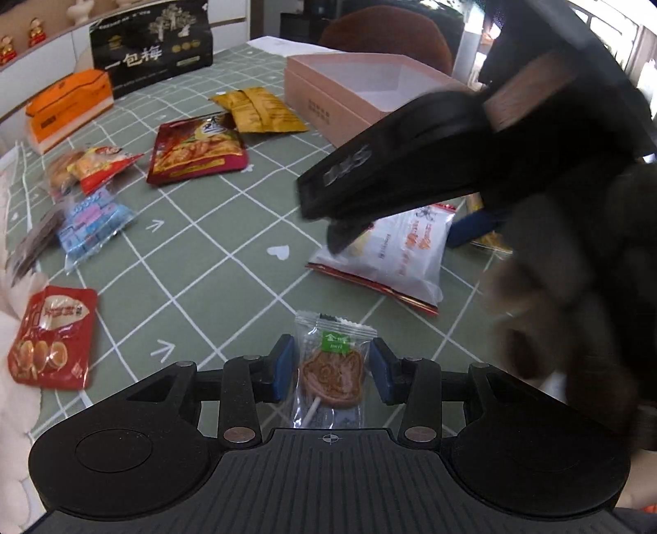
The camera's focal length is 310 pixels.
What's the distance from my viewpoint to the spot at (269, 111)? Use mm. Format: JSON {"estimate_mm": 300}
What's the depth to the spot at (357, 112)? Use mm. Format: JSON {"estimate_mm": 250}
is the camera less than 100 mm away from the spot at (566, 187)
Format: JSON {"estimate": true}
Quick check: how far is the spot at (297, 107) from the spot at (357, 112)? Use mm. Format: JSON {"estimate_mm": 130}
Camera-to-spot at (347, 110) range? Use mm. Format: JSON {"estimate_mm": 259}
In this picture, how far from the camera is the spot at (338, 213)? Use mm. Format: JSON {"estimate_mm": 122}
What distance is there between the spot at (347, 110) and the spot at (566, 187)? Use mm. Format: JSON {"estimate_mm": 240}
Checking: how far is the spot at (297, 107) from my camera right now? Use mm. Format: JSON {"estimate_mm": 345}
